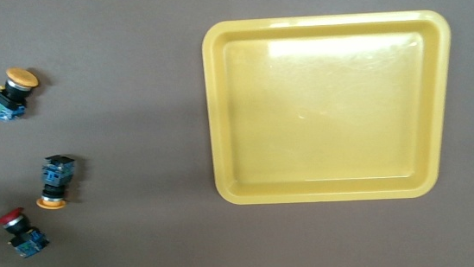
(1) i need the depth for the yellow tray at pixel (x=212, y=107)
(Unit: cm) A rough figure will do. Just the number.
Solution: 48
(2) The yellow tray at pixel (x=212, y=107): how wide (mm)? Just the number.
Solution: 336
